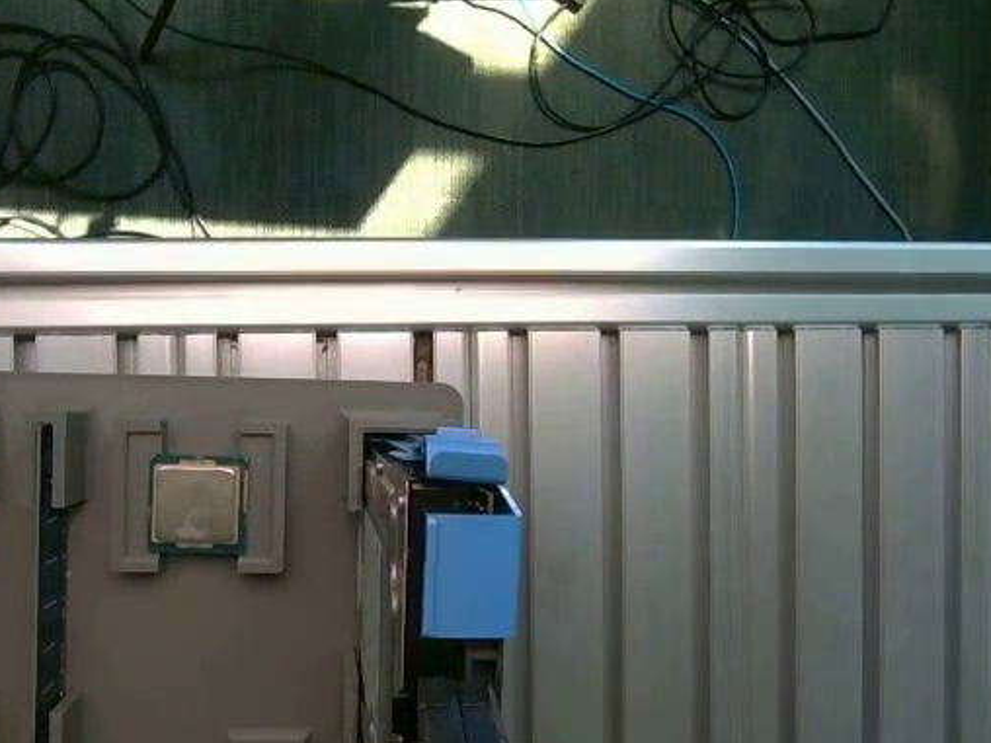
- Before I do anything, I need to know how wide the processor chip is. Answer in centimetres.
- 3.5 cm.
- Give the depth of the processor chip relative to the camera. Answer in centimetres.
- 29.2 cm.
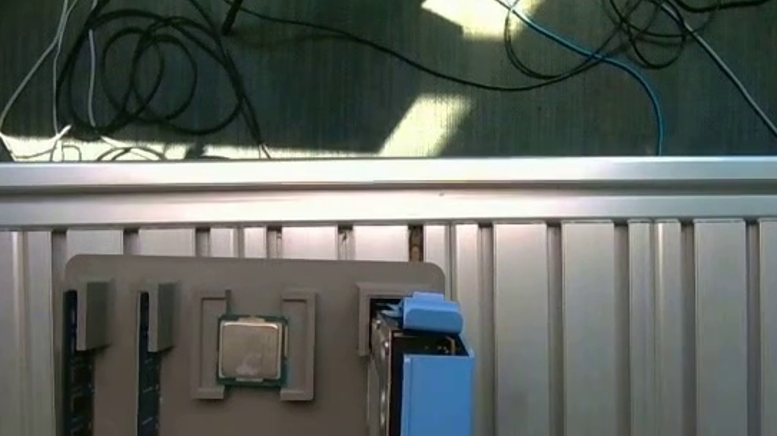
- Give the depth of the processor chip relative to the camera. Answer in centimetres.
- 29.8 cm.
